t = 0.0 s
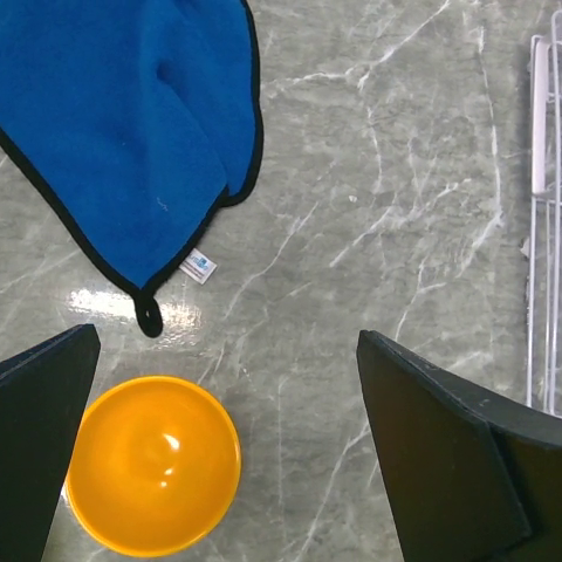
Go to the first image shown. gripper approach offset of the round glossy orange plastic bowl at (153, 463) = 2.7 centimetres
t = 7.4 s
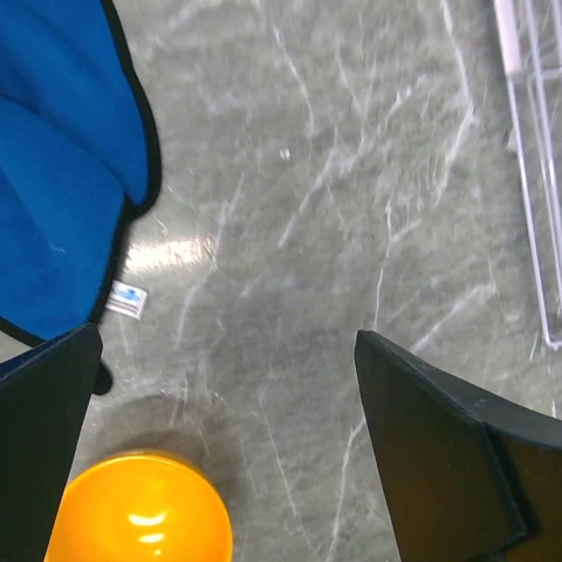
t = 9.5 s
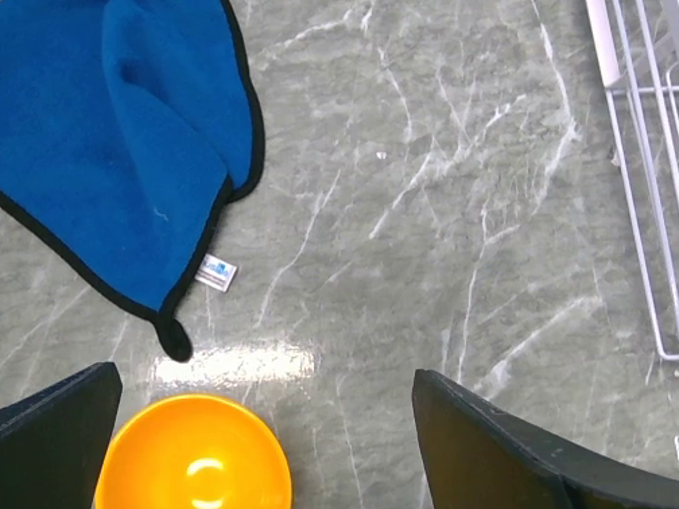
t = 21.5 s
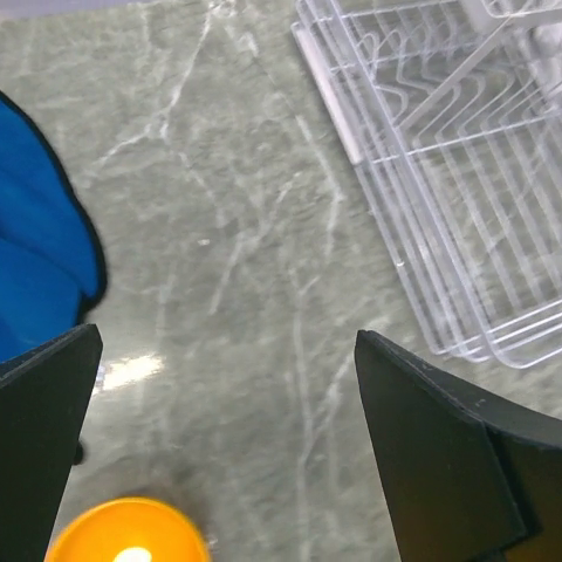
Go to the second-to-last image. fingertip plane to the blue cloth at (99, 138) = 27.6 centimetres
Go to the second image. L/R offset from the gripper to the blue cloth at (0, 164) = left 14.6 centimetres
